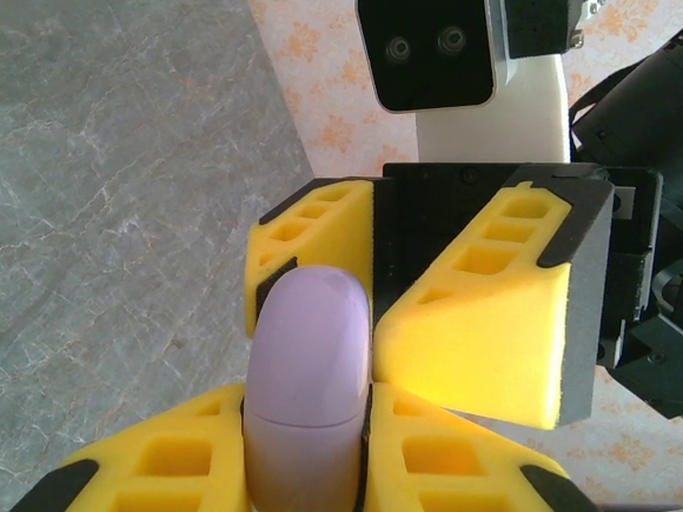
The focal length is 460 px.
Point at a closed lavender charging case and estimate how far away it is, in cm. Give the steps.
Pixel: (306, 392)
Edge pixels: (246, 387), (367, 399)
Size in the image = √((367 - 246)² + (399 - 387)²) = 122 px
Physical size ≈ 2.0 cm
Depth = focal length × physical size / size in the image = 460 × 2.0 / 122 = 7.5 cm
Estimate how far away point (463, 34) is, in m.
0.14
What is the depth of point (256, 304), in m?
0.11
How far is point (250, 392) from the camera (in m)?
0.07
